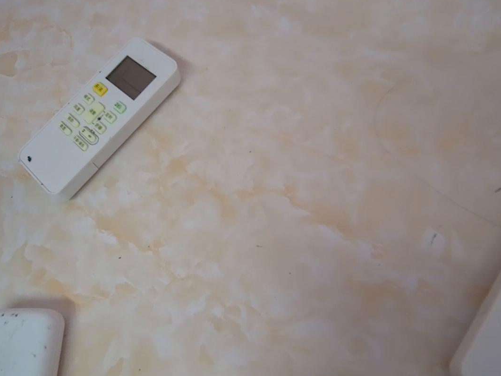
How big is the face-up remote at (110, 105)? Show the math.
Actual size: about 13.0 cm
Endpoints: (38, 181), (162, 52)
Apparent size = sqrt((162 - 38)^2 + (181 - 52)^2) = 179 px
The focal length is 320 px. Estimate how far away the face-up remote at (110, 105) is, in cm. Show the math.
Depth = focal length * actual size / apparent size = 320 * 13.0 / 179 = 23.2 cm
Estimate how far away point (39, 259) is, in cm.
22.6
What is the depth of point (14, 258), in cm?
23.0
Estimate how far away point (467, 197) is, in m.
0.188
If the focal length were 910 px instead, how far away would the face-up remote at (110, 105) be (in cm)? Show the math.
Depth = focal length * actual size / apparent size = 910 * 13.0 / 179 = 66.1 cm
